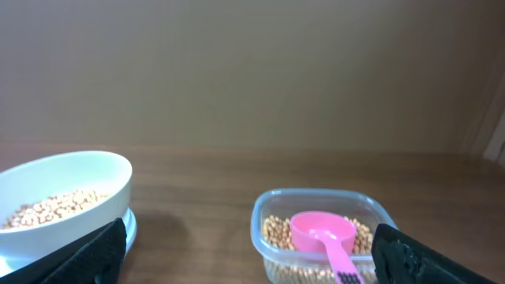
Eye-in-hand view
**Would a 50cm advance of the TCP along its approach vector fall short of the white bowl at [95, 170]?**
no

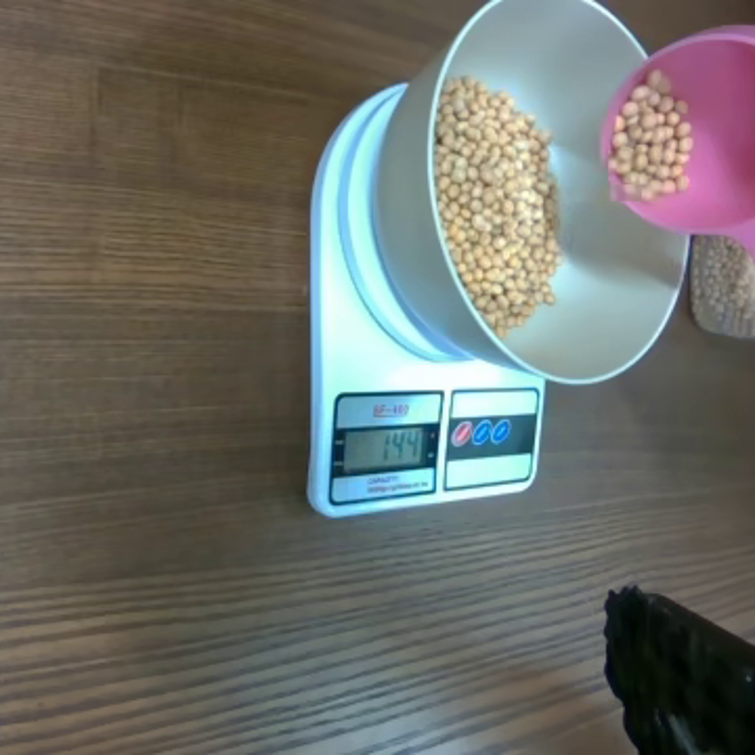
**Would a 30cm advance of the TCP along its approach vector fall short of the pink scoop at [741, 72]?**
no

